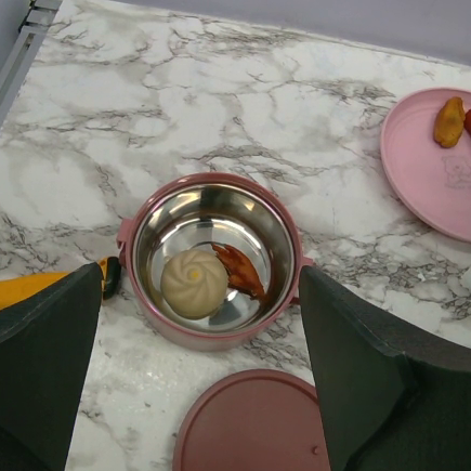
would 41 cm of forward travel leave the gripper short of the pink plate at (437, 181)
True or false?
false
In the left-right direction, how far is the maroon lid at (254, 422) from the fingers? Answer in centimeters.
right 3.6 cm
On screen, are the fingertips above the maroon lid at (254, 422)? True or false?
true
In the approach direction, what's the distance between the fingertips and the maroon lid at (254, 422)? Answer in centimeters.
1.6 cm
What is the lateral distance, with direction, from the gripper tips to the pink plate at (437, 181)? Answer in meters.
right 0.250 m
